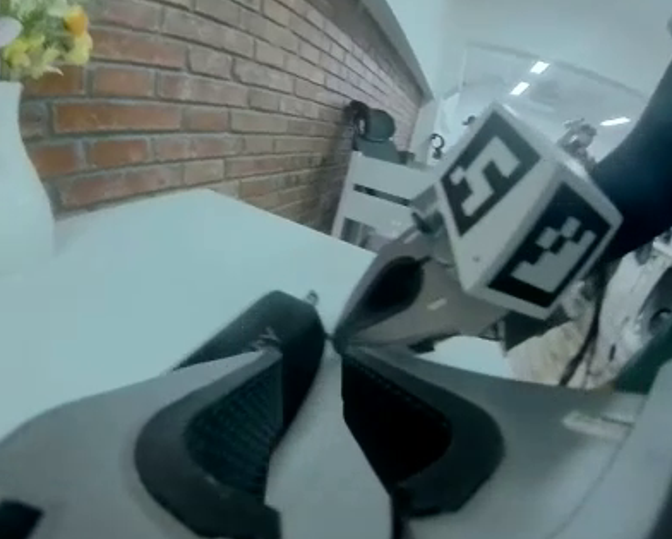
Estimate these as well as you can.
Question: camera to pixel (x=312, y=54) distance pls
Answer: 63.7 centimeters.

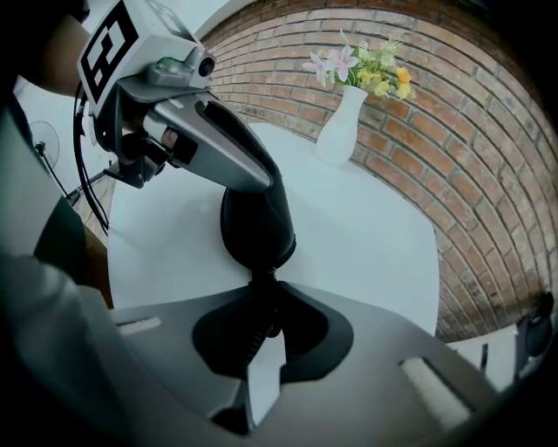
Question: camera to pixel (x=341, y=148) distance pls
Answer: 29.6 centimeters.

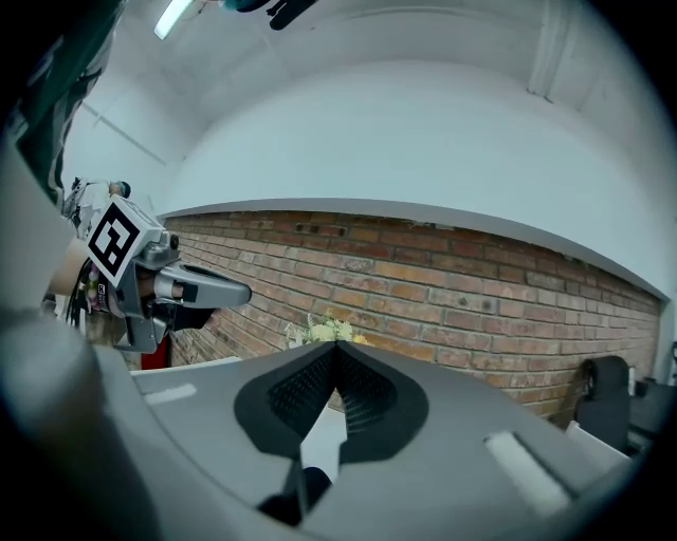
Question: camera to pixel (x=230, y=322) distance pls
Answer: 65.9 centimeters.

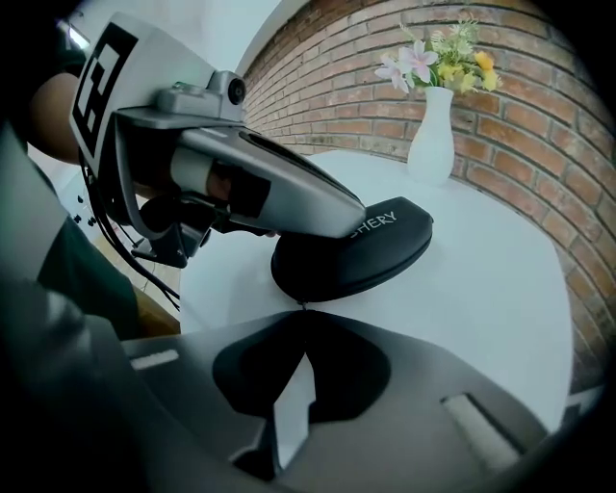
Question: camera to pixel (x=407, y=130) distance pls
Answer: 31.4 centimeters.

